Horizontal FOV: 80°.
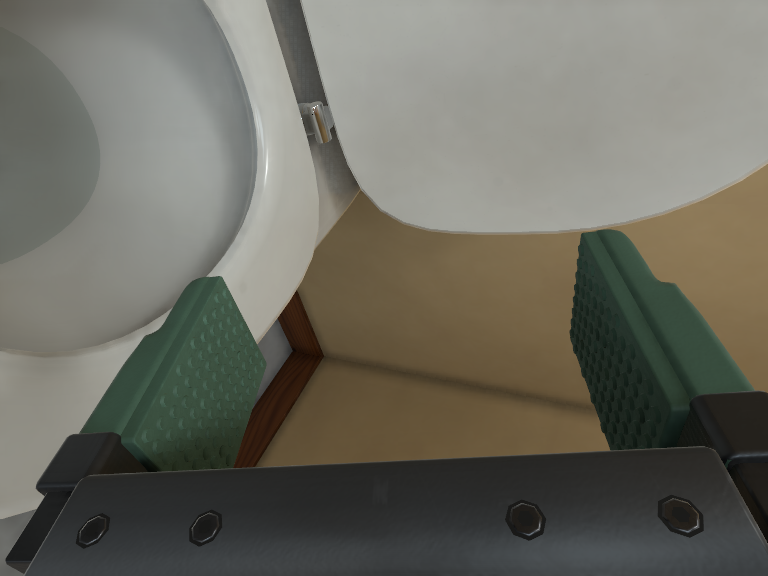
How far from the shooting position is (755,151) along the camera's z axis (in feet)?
1.30

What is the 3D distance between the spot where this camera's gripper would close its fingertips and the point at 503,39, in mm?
354

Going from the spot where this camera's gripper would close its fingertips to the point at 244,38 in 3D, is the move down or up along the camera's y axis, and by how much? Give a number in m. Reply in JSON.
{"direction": "up", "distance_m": 0.221}

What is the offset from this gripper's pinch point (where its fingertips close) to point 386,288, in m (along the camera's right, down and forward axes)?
(0.001, -0.004, 0.899)

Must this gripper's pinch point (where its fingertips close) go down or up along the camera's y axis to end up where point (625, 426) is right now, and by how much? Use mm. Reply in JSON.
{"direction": "down", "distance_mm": 23}

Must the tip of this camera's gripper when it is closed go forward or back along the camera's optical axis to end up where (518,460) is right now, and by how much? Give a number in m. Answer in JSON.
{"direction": "back", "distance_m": 0.069}

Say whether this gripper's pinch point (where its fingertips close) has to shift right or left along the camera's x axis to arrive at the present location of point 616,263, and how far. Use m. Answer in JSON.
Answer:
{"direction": "right", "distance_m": 0.046}

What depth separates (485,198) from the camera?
49.6cm

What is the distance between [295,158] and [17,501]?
1.153 feet

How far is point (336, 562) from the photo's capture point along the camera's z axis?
57 millimetres

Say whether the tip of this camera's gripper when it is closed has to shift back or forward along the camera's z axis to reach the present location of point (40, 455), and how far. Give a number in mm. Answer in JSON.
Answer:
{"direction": "forward", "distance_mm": 143}

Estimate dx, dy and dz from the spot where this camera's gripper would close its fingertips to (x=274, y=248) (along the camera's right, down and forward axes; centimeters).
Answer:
(-11.4, -4.5, 32.3)

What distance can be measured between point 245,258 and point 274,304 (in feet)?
0.21

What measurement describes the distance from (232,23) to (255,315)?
0.26 metres

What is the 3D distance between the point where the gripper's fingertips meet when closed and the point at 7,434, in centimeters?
26.3

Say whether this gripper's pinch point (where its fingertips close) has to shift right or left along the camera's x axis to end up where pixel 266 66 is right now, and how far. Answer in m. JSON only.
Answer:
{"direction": "left", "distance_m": 0.113}

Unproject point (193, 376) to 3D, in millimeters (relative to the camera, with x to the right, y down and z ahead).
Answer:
(-46, 21, 109)

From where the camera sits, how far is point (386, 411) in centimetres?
113.5

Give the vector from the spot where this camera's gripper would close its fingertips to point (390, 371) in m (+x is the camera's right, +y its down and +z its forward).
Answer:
(0.013, 0.221, 1.099)

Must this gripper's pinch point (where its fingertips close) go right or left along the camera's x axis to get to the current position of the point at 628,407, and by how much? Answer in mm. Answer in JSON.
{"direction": "right", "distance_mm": 43}
